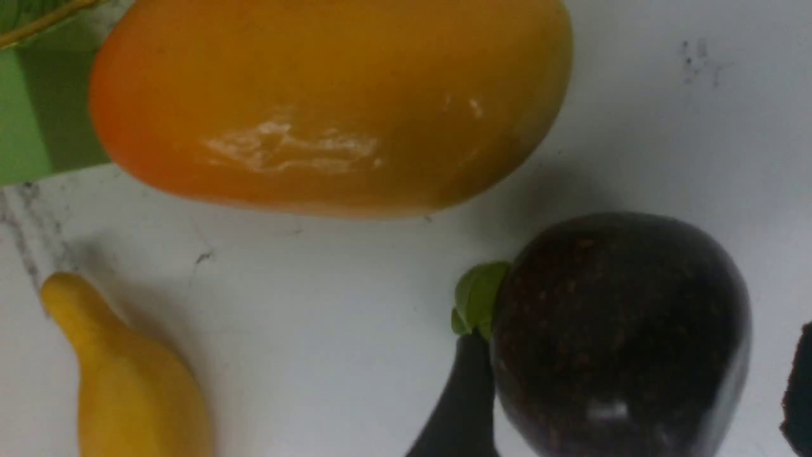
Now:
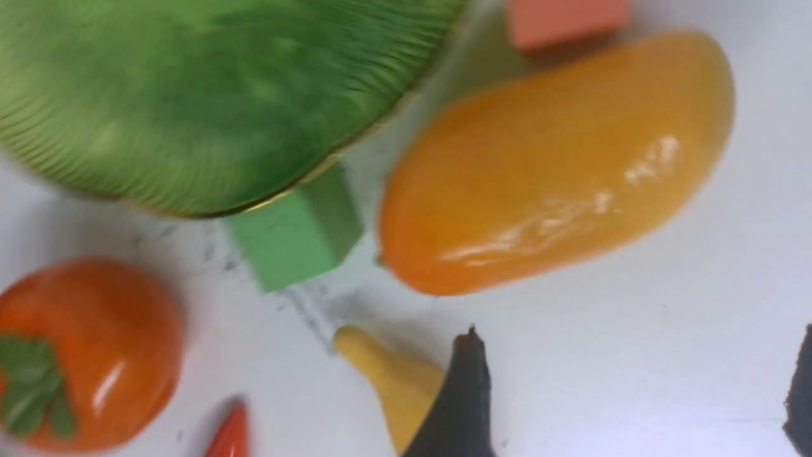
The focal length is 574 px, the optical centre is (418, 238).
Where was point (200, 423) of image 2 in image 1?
out of view
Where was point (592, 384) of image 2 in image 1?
[359, 399]
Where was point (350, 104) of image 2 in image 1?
out of view
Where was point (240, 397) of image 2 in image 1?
out of view
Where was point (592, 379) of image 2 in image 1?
[361, 393]
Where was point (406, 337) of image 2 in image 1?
[148, 307]
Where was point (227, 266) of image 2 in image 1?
out of view
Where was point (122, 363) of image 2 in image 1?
out of view
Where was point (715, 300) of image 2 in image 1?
hidden
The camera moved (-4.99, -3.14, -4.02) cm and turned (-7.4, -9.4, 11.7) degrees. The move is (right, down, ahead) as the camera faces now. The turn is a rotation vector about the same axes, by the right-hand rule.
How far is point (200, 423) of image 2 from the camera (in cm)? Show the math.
In image 1: out of view, so can't triangulate
Estimated depth ≈ 29.7 cm
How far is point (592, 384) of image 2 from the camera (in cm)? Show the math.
In image 1: (359, 399)
Lens distortion: small
Without the rotation = (359, 399) rotated by (7.4, 9.4, -11.7) degrees = (479, 321)
Disparity in x = 479 - 592 = -113 px
Pixels from centre = 479 - 418 = 61 px
Depth = (focal length × move right - pixels from centre × move ahead) / disparity = (574 × (-4.99) - 61 × (-4.02)) / (-113) = (-2864.26 - (-245.22)) / (-113) = -2619.04 / (-113) = 23.2 cm
